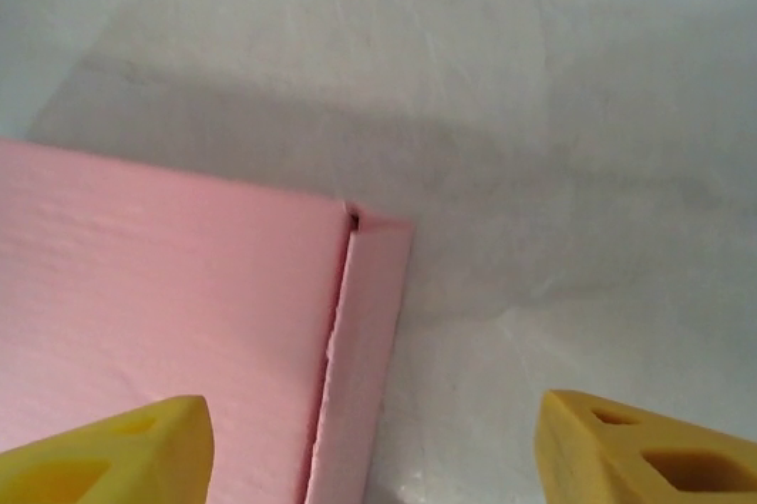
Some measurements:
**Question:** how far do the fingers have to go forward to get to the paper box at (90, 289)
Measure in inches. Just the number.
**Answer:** 1.8

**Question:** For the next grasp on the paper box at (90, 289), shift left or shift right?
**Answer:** left

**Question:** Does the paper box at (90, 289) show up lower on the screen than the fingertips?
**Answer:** no

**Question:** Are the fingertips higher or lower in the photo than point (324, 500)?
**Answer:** higher

